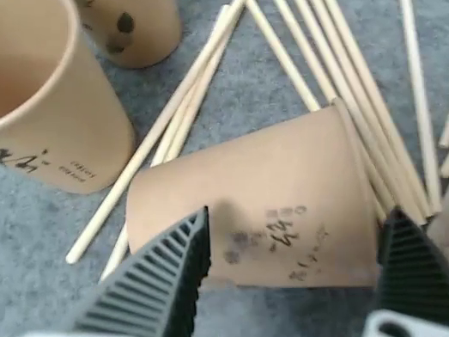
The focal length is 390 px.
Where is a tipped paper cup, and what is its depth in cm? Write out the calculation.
Pixel: (252, 185)
Edge pixels: (225, 141), (278, 286)
Apparent size = sqrt((278 - 225)^2 + (286 - 141)^2) = 154 px
Actual size ≈ 5.5 cm
Distance from the camera = focal length * actual size / apparent size = 390 * 5.5 / 154 = 13.9 cm
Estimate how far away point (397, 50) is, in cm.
21.0
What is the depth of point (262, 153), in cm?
13.3
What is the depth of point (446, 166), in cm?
18.4
